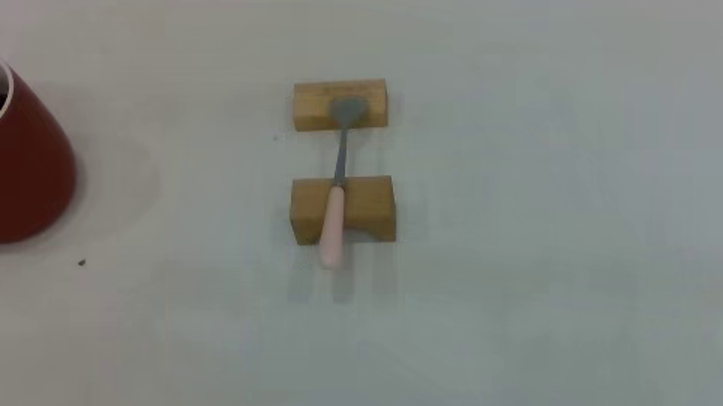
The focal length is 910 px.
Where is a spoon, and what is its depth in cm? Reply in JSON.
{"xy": [336, 205], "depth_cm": 53.8}
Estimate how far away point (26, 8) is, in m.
0.66
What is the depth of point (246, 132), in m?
0.60
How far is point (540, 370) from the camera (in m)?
0.51
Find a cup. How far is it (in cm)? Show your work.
Position in the image: (11, 153)
Endpoints: (25, 81), (25, 240)
Span in pixels = 240 - 81 = 159 px
Real span ~ 9.4 cm
Distance = focal length * real span / span in pixels = 910 * 9.4 / 159 = 53.8 cm
